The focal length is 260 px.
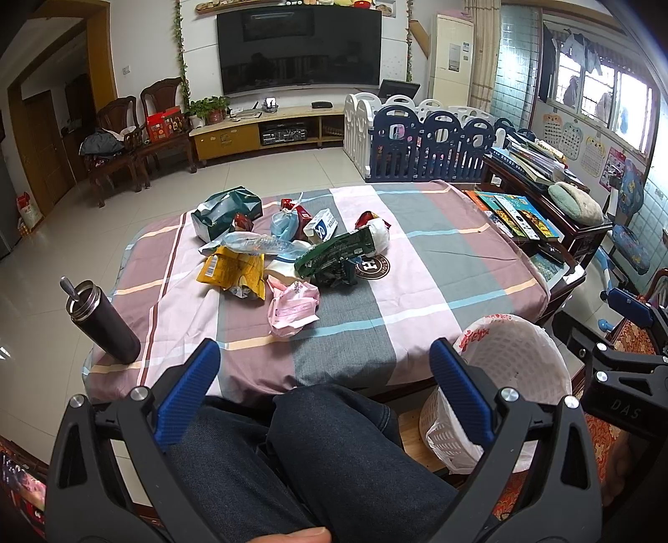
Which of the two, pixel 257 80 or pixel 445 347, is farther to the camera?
pixel 257 80

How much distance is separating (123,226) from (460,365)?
7.610 feet

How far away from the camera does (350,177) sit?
1922mm

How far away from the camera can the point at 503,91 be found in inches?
74.54

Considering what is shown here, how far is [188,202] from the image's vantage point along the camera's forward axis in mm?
1764

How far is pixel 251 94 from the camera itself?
2158mm

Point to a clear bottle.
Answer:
(259, 243)

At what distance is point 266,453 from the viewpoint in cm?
25.5

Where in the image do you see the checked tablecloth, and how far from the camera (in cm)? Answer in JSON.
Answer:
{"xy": [439, 267], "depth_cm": 49.8}

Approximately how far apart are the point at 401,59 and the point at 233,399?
130.19 inches

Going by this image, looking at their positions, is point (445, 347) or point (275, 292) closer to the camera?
point (445, 347)

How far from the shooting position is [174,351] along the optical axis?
1.164 feet

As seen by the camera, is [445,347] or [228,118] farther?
[228,118]

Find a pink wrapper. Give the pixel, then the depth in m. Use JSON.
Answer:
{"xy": [292, 309], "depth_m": 0.378}

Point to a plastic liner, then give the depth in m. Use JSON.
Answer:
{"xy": [523, 359], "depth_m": 0.382}

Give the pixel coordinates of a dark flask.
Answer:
[104,323]

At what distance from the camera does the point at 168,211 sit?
1.704m

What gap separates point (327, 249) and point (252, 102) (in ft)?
8.570

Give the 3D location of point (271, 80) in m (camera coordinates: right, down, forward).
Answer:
(-0.532, -1.929, 2.084)

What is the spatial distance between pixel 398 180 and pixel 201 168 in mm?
1864

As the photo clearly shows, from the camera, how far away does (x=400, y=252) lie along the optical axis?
1.757ft

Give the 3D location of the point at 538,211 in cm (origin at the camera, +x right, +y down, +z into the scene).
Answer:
(76.4, -20.2, 65.3)

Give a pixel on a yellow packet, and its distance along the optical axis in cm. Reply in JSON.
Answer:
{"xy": [233, 274], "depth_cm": 44.5}
